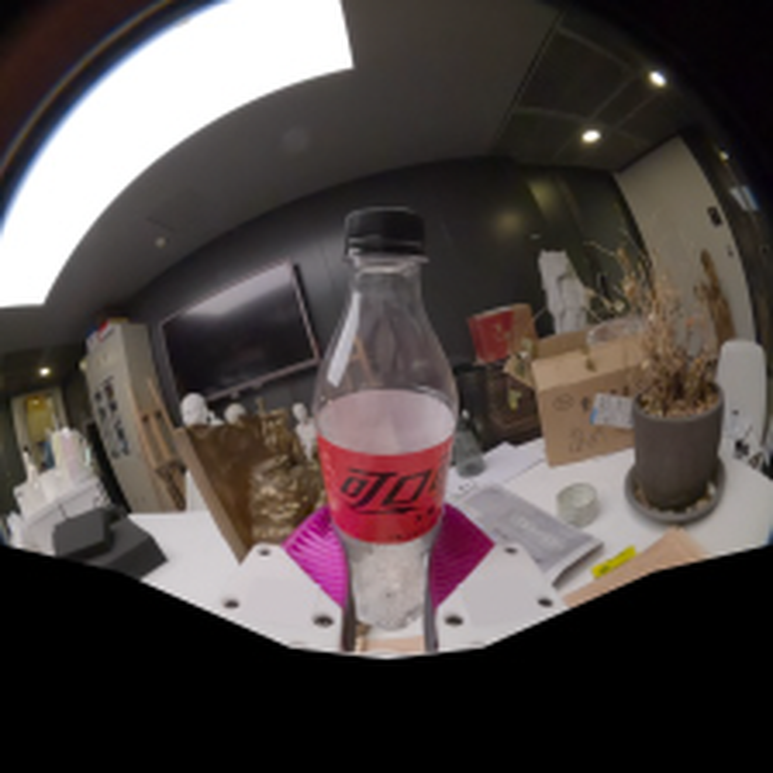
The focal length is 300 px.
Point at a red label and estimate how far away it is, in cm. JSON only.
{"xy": [370, 498], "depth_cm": 9.2}
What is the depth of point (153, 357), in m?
2.404
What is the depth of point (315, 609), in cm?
6.4
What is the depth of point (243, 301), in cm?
224.1
